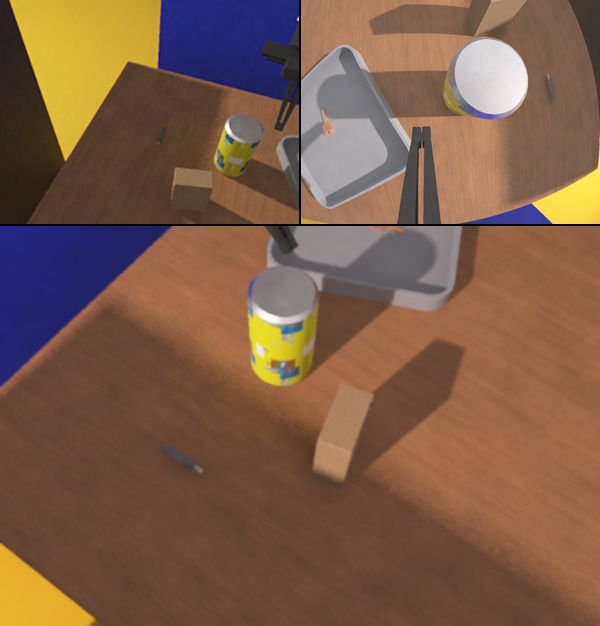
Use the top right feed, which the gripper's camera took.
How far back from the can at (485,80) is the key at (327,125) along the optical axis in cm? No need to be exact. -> The offset in depth of the key at (327,125) relative to the can at (485,80) is 10 cm.
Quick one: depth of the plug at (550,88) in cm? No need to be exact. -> The scene depth at the plug at (550,88) is 24 cm.
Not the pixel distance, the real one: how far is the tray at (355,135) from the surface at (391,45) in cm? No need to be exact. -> Between the tray at (355,135) and the surface at (391,45), the distance is 15 cm.
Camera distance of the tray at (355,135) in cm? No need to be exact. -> Relative to the camera, the tray at (355,135) sits at a depth of 22 cm.
